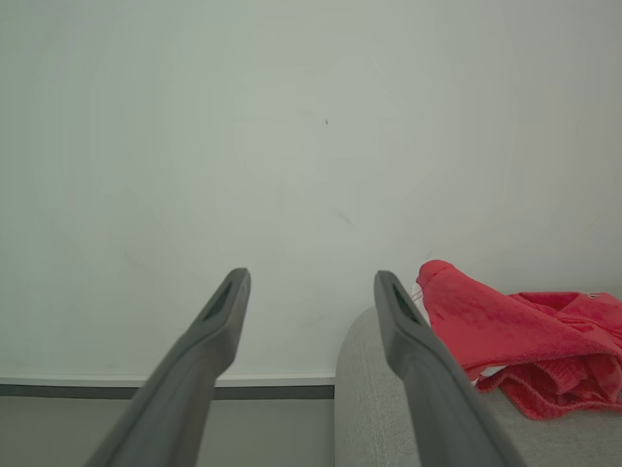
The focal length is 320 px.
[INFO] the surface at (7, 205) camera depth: 62.0 cm
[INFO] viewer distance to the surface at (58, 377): 75.0 cm
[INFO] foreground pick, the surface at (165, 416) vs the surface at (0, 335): The surface at (165, 416)
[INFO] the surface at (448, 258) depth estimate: 59.7 cm
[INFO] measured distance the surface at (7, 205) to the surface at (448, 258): 86.1 cm
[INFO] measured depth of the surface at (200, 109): 54.7 cm
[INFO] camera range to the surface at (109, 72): 53.9 cm
